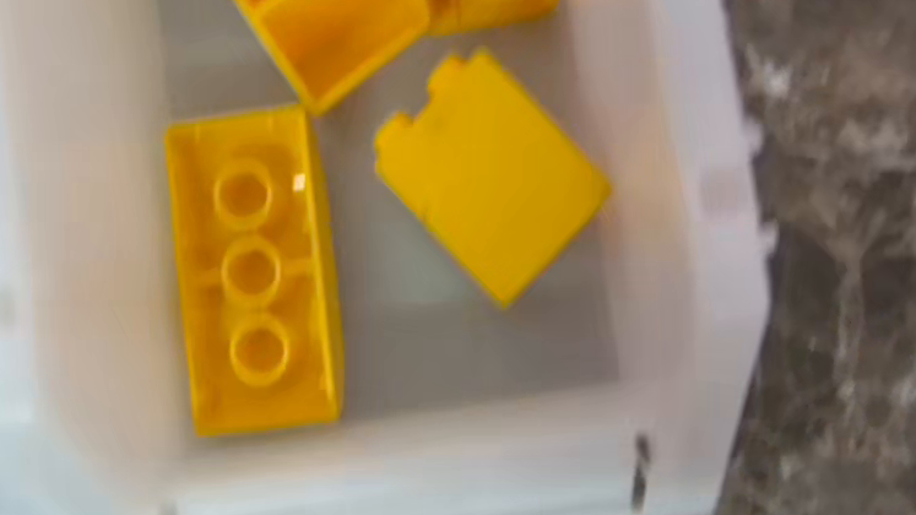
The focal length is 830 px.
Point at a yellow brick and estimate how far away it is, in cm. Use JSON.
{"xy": [500, 185], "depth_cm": 16.6}
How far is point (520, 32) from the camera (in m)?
0.196
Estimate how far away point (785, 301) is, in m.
0.197
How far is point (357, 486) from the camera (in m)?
0.158
